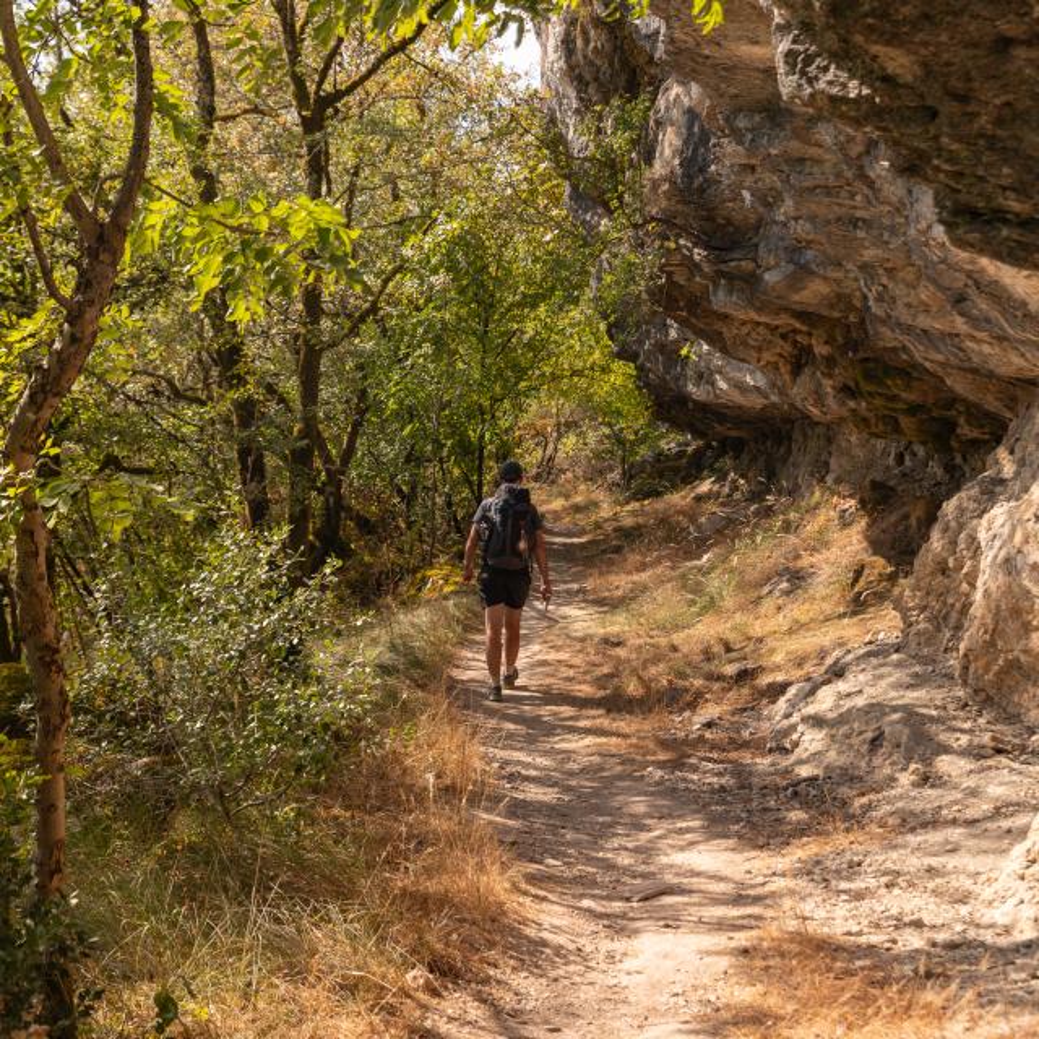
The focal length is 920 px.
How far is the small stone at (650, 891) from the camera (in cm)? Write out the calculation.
Endpoints: (622, 897), (671, 884)
Actual size ≈ 25.5 cm
Apparent size = √((671 − 622)² + (897 − 884)²) = 51 px
Depth = focal length × actual size / apparent size = 920 × 25.5 / 51 = 460.0 cm
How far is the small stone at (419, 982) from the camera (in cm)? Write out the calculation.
Endpoints: (406, 982), (436, 982)
Actual size ≈ 11.9 cm
Apparent size = 436 − 406 = 30 px
Depth = focal length × actual size / apparent size = 920 × 11.9 / 30 = 364.9 cm
